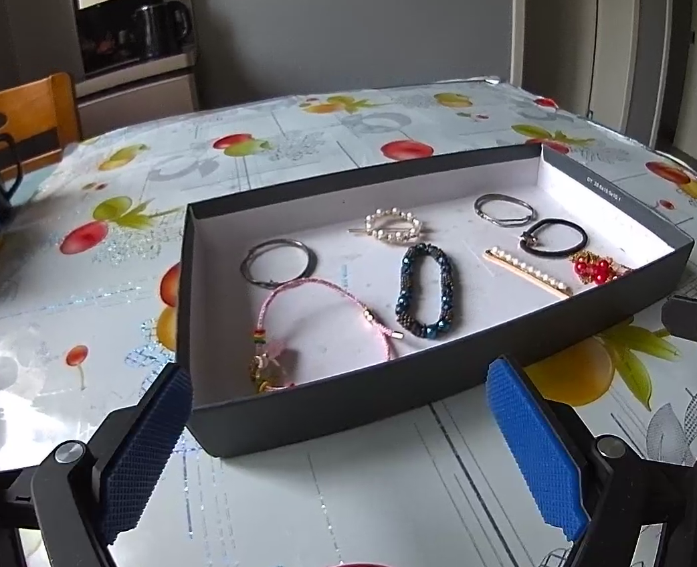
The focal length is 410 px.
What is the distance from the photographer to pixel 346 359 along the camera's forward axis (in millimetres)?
201

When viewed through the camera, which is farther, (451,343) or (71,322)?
(71,322)

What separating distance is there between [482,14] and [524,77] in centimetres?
62.9

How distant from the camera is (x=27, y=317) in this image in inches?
9.30

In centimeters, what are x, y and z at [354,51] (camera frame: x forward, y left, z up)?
(133.1, -2.3, 84.2)

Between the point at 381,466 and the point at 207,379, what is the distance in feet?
0.30

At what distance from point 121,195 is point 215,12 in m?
1.12

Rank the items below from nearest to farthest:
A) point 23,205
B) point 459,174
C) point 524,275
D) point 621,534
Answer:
point 621,534 → point 524,275 → point 459,174 → point 23,205

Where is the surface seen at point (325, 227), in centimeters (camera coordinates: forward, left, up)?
(29.4, 1.7, 4.0)

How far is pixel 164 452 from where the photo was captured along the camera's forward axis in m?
0.09

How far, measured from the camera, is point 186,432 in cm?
17.2

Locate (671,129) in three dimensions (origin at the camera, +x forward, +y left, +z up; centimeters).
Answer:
(236.6, -259.7, 116.8)

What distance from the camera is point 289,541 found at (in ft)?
0.44

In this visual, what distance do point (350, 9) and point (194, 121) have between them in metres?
1.02

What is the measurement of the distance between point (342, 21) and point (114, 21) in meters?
0.80

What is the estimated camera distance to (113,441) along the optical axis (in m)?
0.07

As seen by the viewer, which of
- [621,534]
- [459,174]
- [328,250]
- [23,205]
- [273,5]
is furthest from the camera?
[273,5]

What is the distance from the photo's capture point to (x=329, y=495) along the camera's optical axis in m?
0.15

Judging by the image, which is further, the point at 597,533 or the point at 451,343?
the point at 451,343

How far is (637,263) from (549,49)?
2.16 m

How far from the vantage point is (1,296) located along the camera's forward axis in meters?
0.26

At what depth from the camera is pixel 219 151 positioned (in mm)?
449

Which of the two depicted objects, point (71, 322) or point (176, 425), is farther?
point (71, 322)
